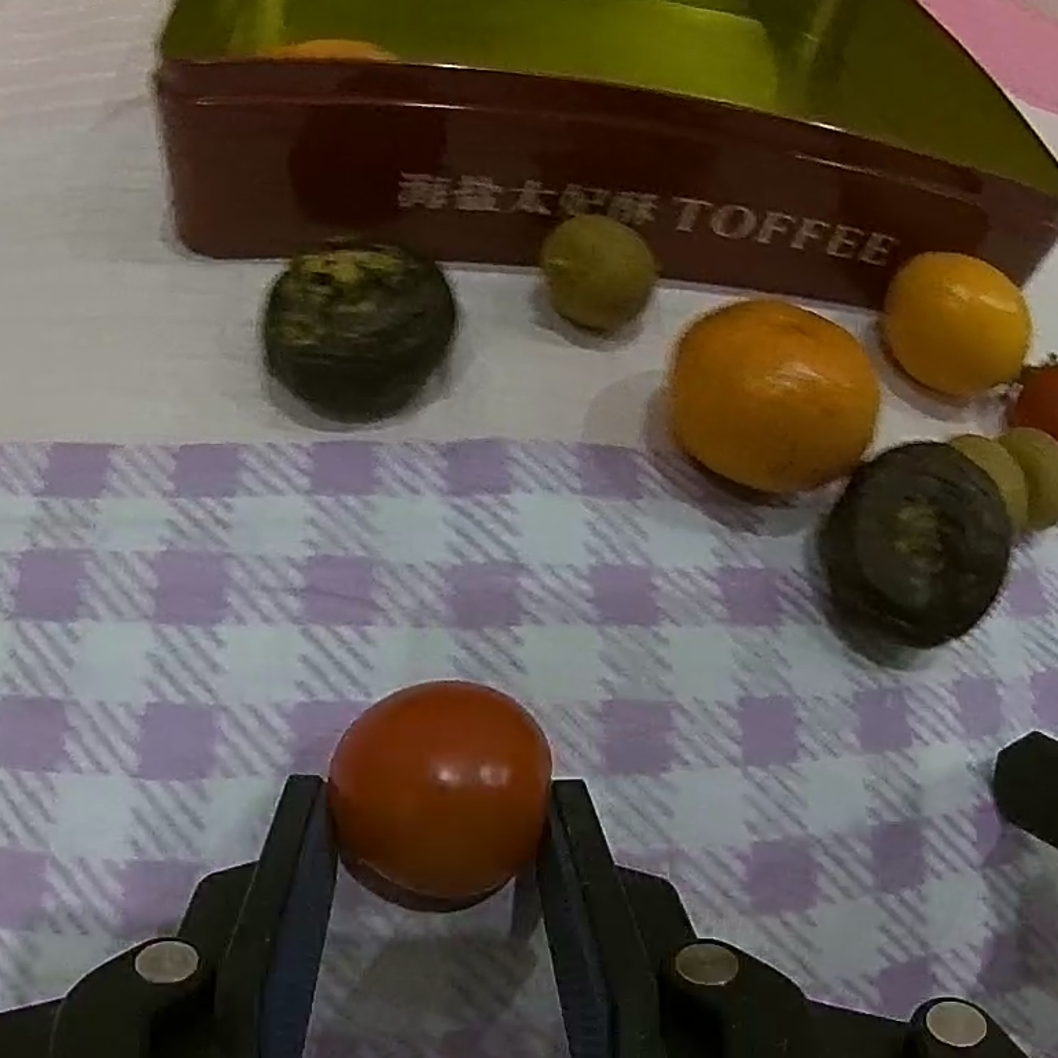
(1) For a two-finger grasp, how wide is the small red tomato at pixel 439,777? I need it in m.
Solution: 0.030 m
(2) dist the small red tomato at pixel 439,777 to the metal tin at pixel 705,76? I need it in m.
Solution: 0.258 m
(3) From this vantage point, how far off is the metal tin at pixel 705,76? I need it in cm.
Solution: 24.2 cm
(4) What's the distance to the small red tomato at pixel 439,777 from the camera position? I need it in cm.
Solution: 10.6 cm
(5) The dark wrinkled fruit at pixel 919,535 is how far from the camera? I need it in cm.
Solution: 13.6 cm
